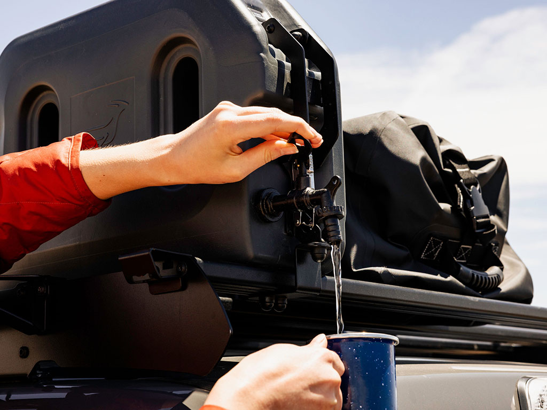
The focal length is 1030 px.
line length the black duffel bag at <426, 213> to the spot at <296, 62>: 0.38 metres.
farther item, the black duffel bag at <426, 213> vs the red sleeve cuff at <77, 175>: The black duffel bag.
depth order the spot at <247, 195> vs the spot at <472, 205> - farther: The spot at <472, 205>.
the spot at <163, 197> distance to camera: 1.29 metres.
estimated 3D distance, the red sleeve cuff at <77, 175> to the spot at <163, 197>: 0.13 metres.
the spot at <296, 62> camera distance: 1.26 metres.
Euclidean distance the spot at <247, 195> to the spot at <472, 205>: 0.52 metres.
